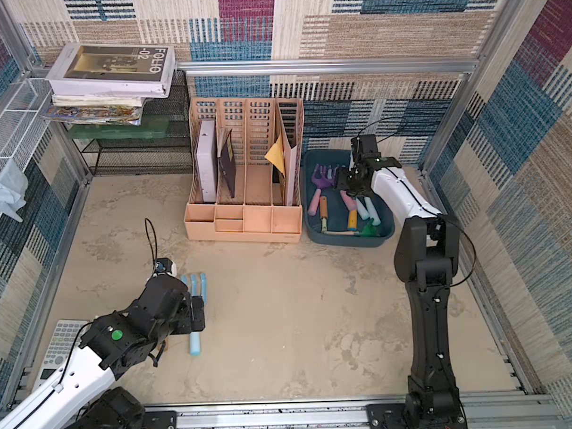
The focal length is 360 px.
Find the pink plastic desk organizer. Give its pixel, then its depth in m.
(247, 153), 1.198 m
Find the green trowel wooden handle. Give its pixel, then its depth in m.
(323, 202), 1.119 m
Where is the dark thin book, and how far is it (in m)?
(228, 158), 1.141 m
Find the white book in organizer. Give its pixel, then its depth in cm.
(207, 152), 98.4 cm
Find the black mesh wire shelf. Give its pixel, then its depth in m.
(162, 137), 0.963 m
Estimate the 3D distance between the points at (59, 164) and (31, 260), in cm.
32.1
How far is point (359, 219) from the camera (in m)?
1.087
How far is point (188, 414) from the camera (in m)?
0.788
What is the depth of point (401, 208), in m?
0.703
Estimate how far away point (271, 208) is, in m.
1.012
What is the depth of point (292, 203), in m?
1.023
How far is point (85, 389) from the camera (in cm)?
47.5
